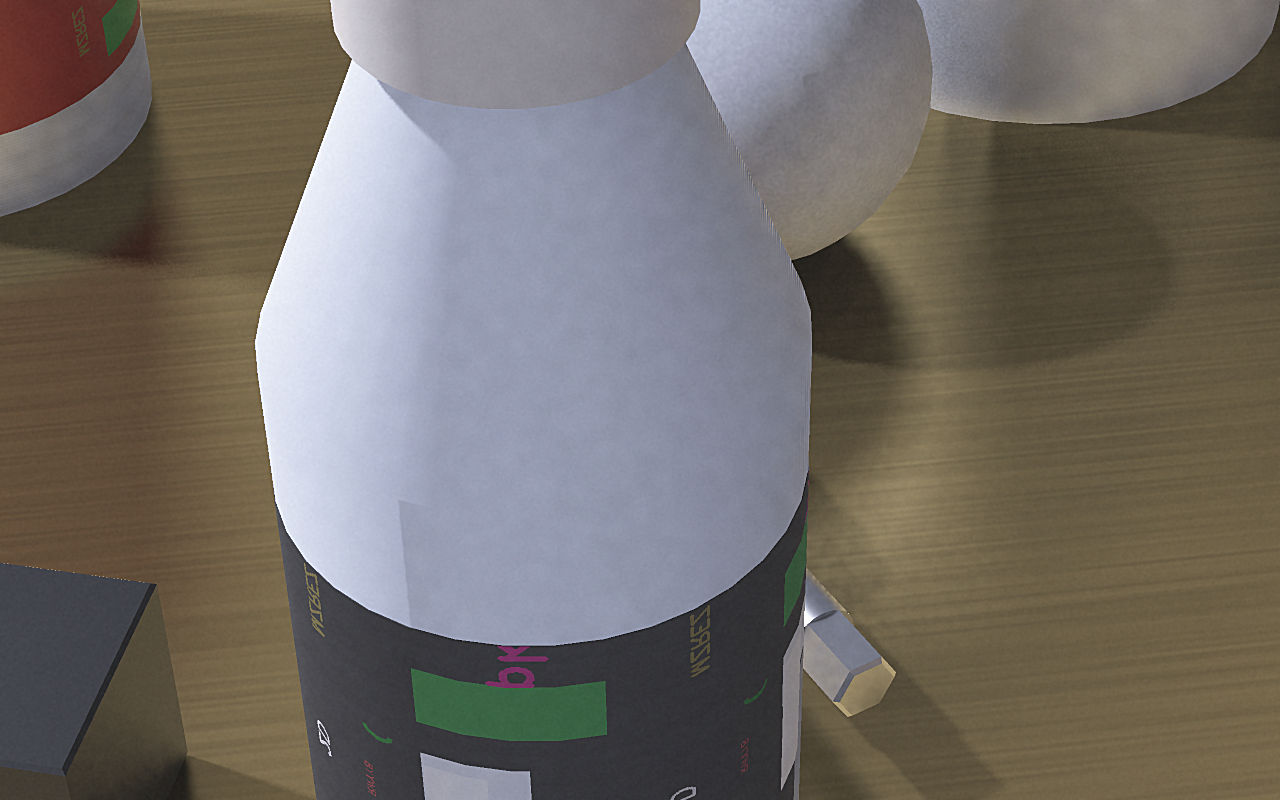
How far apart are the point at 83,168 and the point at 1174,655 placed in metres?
0.19

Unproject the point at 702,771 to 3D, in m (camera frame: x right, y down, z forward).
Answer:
(0.006, 0.034, 0.255)

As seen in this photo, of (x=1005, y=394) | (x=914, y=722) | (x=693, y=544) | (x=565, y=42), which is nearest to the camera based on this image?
(x=565, y=42)

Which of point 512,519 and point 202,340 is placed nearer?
point 512,519

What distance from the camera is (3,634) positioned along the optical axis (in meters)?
0.33

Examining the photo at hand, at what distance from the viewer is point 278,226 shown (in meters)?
0.44

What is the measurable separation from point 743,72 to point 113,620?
0.398 feet

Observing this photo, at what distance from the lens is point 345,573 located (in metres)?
0.24

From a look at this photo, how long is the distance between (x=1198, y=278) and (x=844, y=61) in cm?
7.1

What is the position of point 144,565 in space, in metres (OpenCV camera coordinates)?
(-0.068, 0.023, 0.378)

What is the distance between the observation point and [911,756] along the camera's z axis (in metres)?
0.35

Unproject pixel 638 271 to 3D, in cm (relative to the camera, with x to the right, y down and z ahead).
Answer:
(0.0, -1.0, 22.3)

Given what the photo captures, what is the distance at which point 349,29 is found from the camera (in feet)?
0.71

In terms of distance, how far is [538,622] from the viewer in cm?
23.6

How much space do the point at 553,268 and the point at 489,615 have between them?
33 mm

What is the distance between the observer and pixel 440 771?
25.1 cm

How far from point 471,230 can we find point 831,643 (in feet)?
0.44

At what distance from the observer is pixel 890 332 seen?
0.41 meters

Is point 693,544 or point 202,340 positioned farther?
point 202,340

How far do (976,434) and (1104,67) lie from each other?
83mm

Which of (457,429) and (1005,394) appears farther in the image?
(1005,394)

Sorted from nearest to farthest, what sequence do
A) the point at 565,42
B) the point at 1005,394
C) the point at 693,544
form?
the point at 565,42 → the point at 693,544 → the point at 1005,394

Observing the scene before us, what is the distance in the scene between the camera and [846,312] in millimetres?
417
